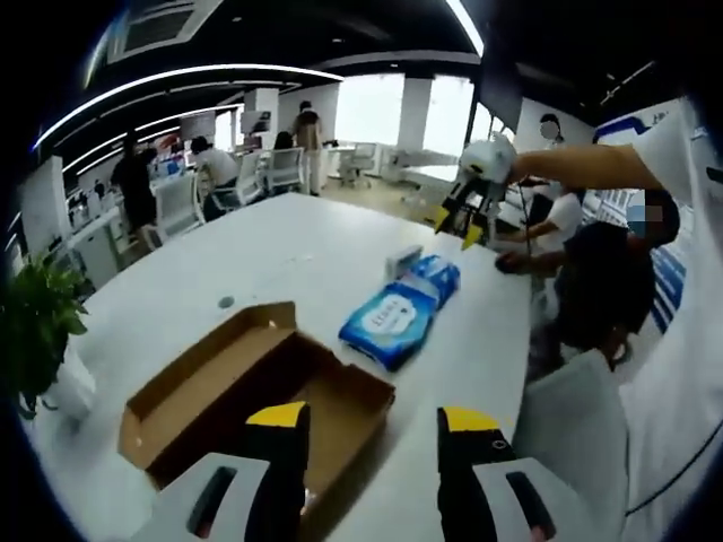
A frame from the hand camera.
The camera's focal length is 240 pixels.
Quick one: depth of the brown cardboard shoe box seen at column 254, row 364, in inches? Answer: Roughly 10.1 in.
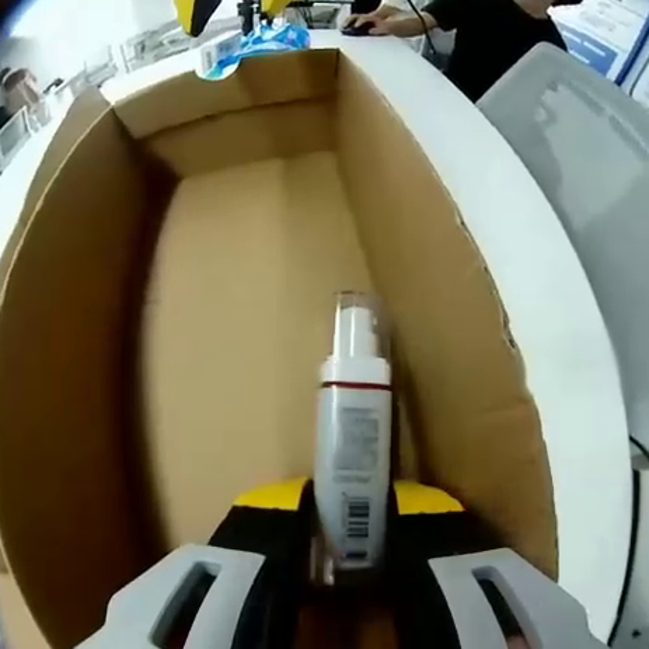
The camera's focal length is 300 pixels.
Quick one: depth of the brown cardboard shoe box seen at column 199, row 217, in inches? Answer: Roughly 6.6 in.
